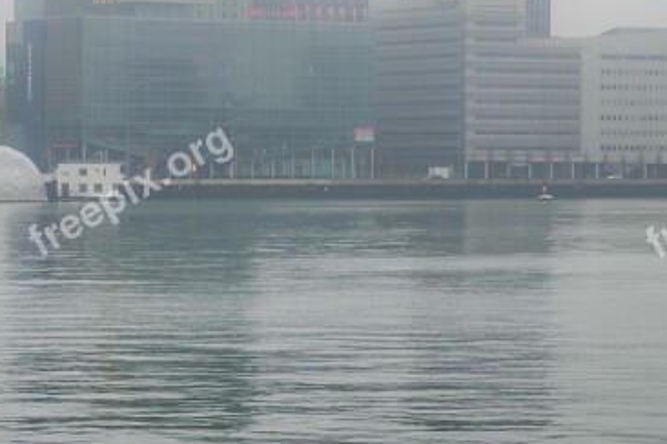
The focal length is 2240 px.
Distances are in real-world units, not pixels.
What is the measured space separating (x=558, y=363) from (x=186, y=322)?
525 inches

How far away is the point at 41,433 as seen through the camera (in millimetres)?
28676

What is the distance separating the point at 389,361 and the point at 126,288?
2858 centimetres

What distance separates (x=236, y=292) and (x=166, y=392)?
32.8m

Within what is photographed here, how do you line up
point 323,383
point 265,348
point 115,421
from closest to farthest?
1. point 115,421
2. point 323,383
3. point 265,348

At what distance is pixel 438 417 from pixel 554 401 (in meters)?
3.21

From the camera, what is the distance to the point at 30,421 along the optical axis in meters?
30.2

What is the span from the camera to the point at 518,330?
166ft

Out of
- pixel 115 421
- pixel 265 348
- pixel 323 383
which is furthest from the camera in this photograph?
pixel 265 348

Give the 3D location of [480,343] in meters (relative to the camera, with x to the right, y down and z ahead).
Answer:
(3.02, 2.50, 46.41)

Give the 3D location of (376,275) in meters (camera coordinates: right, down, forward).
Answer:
(1.52, 1.92, 80.09)

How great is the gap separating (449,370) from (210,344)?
731cm

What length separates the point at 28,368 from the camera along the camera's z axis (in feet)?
128

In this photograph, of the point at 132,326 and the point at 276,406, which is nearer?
the point at 276,406

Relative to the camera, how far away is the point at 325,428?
29463 millimetres

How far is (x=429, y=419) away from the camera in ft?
101

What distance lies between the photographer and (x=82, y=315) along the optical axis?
54.5m

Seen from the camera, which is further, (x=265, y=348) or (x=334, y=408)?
(x=265, y=348)

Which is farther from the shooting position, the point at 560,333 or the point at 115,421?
the point at 560,333

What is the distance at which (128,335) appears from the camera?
47.5 metres

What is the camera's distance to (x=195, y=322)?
2051 inches

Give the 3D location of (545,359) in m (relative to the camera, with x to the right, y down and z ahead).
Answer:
(3.94, 2.57, 42.03)

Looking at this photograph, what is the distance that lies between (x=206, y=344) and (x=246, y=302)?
16.0 meters
